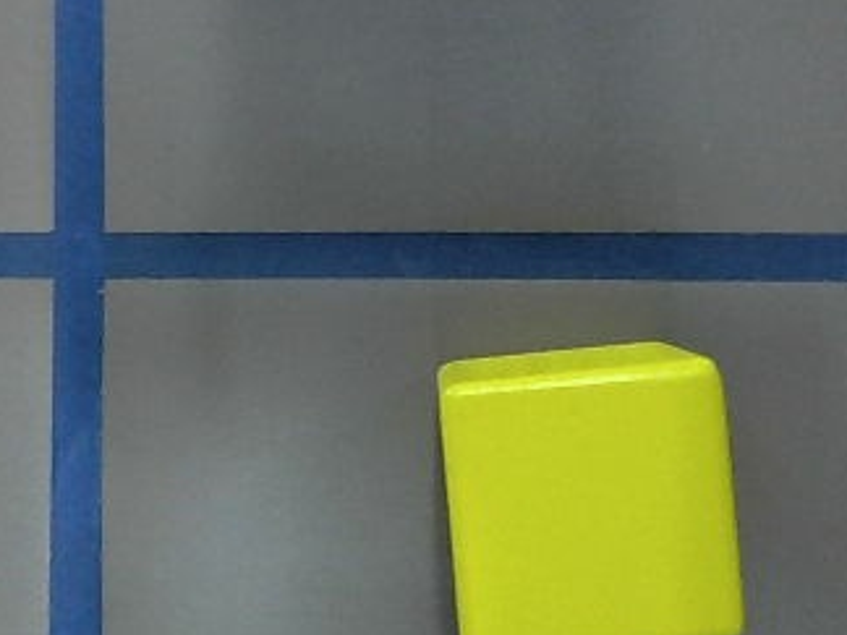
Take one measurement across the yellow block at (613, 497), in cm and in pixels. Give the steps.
Physical size ≈ 4.9 cm
Edge pixels: (451, 512), (730, 488)
Apparent size = √((730 - 451)² + (512 - 488)²) = 280 px
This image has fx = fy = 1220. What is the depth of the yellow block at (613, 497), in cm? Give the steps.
Depth = focal length × physical size / apparent size = 1220 × 4.9 / 280 = 21.4 cm
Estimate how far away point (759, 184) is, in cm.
25.9
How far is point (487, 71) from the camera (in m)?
0.260
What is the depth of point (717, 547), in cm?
21.4
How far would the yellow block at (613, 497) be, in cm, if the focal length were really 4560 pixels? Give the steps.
Depth = focal length × physical size / apparent size = 4560 × 4.9 / 280 = 79.8 cm
